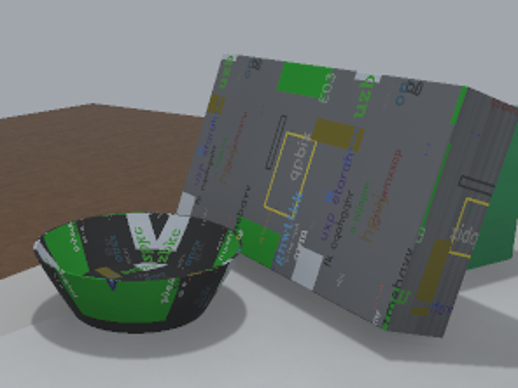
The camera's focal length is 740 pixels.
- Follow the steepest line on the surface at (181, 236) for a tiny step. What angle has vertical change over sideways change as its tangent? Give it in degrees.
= 63
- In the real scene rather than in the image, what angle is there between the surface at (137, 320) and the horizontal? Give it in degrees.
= 61
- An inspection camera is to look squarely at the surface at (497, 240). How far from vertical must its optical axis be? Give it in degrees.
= 90
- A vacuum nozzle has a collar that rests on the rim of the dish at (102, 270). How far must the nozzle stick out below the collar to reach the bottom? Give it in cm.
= 1.9
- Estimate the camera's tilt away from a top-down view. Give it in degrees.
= 75
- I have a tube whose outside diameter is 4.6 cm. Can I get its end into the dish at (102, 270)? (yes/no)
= yes
